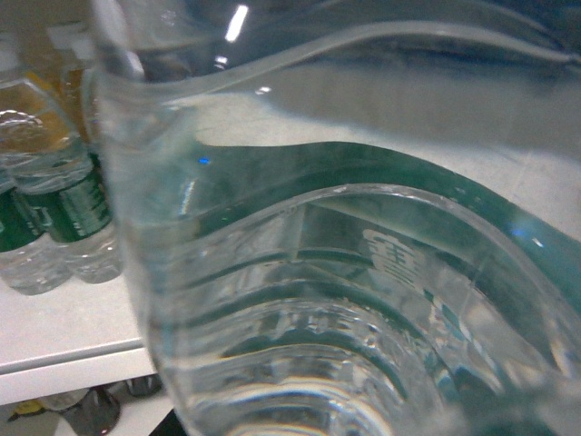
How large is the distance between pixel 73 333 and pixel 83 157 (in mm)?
160

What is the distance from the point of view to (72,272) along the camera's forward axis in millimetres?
388

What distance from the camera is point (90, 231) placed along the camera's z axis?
33.8 centimetres

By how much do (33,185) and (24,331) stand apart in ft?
0.462

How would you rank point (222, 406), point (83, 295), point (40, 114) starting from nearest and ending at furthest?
1. point (222, 406)
2. point (40, 114)
3. point (83, 295)

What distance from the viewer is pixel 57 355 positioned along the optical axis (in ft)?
1.028

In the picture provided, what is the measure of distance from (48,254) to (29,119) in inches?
5.51

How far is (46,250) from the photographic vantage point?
0.356m

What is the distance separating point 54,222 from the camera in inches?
12.60

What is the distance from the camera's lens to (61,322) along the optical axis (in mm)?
341

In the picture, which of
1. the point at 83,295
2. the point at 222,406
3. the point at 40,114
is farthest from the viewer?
the point at 83,295

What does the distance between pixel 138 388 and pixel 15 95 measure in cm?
44.7

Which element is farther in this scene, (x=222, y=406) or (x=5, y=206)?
(x=5, y=206)

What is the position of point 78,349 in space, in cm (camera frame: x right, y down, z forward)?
(-19.1, 10.8, 31.5)

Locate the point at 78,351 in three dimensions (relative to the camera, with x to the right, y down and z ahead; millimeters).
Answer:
(-191, 110, 315)

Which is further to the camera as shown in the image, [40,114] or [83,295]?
[83,295]

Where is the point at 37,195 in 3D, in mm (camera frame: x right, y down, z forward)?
(-219, -25, 305)

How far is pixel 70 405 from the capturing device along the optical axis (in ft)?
1.558

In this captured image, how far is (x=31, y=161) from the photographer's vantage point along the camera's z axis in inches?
11.48

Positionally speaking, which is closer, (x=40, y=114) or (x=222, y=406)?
(x=222, y=406)

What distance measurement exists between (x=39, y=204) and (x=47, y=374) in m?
0.147

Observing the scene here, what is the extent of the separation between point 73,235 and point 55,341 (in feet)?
0.316

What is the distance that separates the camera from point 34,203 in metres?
0.311
